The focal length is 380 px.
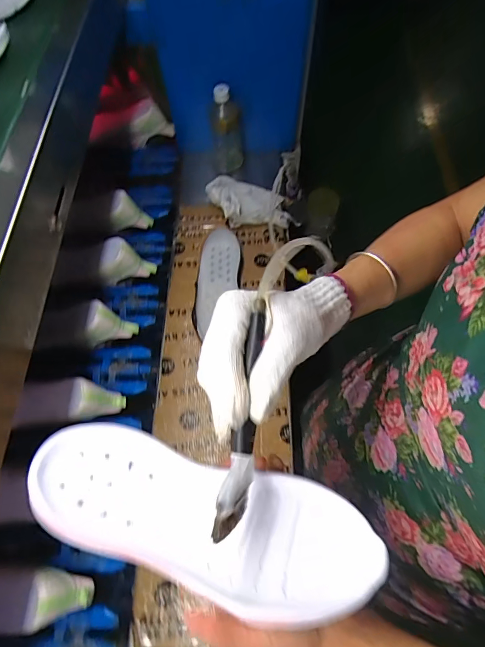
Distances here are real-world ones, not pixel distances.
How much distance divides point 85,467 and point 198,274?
48.5 centimetres

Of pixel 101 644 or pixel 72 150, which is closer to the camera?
pixel 101 644

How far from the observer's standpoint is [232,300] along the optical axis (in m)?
0.281

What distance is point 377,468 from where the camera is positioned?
378mm

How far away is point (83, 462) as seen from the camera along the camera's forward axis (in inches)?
11.81

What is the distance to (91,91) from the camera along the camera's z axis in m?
0.791

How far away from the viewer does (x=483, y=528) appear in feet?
0.756

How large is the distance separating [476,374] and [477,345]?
0.018 metres

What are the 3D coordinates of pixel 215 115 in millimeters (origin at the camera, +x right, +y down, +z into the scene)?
(-50, -390, 710)

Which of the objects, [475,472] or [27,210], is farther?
[27,210]

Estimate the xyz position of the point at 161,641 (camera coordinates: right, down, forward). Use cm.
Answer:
(-11.0, 42.9, 51.2)

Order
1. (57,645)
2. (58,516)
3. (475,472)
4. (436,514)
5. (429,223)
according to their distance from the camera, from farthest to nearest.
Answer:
(57,645) → (429,223) → (436,514) → (58,516) → (475,472)

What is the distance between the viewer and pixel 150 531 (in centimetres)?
27.2

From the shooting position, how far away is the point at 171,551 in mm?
263

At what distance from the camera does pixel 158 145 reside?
949 millimetres

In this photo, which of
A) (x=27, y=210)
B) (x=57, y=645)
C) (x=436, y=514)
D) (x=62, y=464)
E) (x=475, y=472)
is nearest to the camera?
(x=475, y=472)

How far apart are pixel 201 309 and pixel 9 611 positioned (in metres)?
0.501

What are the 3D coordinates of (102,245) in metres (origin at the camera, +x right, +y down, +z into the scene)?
(-0.276, -0.153, 0.743)

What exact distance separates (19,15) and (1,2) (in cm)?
4.1

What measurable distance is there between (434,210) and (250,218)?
1.468 ft

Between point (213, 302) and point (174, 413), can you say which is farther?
point (213, 302)

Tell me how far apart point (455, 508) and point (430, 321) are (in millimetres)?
135

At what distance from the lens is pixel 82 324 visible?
701 mm
